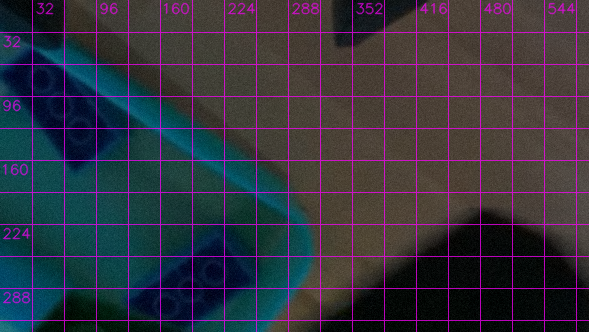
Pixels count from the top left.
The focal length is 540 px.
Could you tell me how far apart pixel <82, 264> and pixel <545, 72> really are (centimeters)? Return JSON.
{"value_cm": 26.4}
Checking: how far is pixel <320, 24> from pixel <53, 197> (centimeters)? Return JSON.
{"value_cm": 17.5}
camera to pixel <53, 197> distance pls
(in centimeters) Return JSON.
{"value_cm": 29.6}
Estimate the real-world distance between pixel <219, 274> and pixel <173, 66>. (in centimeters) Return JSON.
{"value_cm": 10.9}
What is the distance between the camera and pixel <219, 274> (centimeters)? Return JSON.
{"value_cm": 27.6}
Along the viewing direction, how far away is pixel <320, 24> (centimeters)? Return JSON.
{"value_cm": 26.9}
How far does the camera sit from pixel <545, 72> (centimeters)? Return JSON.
{"value_cm": 26.9}
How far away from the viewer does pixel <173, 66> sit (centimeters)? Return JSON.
{"value_cm": 27.8}
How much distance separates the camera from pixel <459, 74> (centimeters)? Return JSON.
{"value_cm": 27.2}
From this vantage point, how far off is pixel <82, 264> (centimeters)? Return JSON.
{"value_cm": 30.5}
